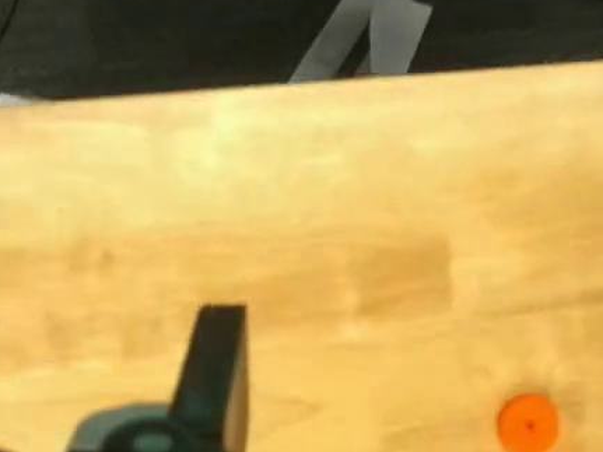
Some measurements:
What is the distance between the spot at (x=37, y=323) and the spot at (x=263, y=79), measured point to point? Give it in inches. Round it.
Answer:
Around 34 inches
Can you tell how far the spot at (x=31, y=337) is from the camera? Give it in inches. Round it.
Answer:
Around 22 inches
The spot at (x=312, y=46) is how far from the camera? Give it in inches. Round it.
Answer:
Around 55 inches
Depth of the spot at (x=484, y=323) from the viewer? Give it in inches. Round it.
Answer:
Around 24 inches
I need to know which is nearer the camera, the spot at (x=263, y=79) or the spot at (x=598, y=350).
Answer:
The spot at (x=598, y=350)
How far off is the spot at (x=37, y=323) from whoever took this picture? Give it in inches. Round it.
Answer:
Around 22 inches
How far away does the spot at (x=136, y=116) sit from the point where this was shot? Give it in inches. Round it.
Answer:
Around 23 inches
